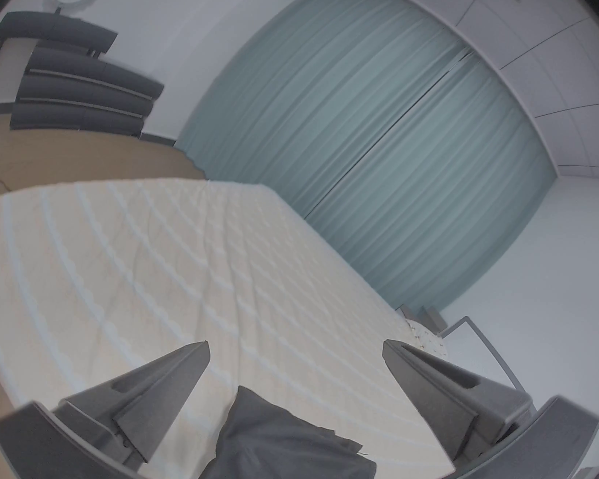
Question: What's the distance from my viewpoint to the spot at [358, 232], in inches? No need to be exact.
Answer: The depth is 65 inches.

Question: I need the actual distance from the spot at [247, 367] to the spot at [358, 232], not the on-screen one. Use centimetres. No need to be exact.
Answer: That's roughly 152 centimetres.

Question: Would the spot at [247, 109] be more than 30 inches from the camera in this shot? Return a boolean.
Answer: true

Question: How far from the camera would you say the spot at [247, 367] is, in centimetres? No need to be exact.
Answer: About 27 centimetres from the camera.

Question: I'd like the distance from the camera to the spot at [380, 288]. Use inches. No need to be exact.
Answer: The camera is 67 inches from the spot at [380, 288].

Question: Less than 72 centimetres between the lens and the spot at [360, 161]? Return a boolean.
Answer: false

